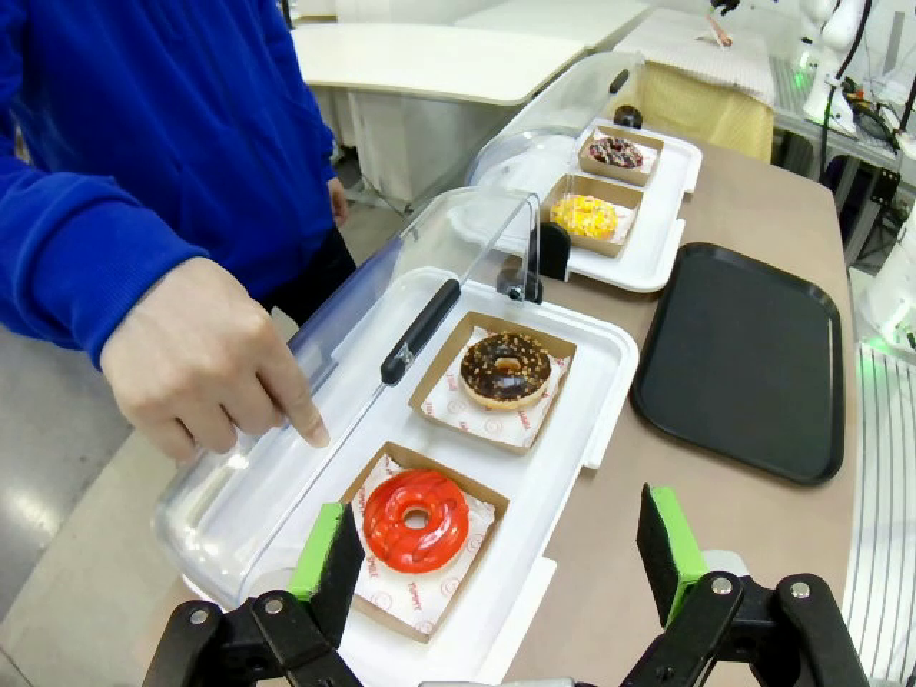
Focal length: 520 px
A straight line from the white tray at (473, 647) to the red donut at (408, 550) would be 0.098m long.
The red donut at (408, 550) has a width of 0.091m.
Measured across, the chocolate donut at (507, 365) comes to 0.091m.
